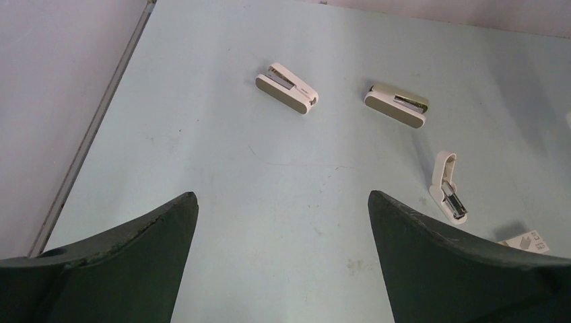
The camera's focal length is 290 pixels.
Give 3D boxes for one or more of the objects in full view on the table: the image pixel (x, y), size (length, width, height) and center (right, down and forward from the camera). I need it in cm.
1. beige stapler: [408, 108]; [10.0, 5.2, 2.7]; [18.8, -9.5, 49.1] cm
2. beige stapler: [279, 82]; [10.0, 5.1, 2.8]; [0.4, -11.6, 48.3] cm

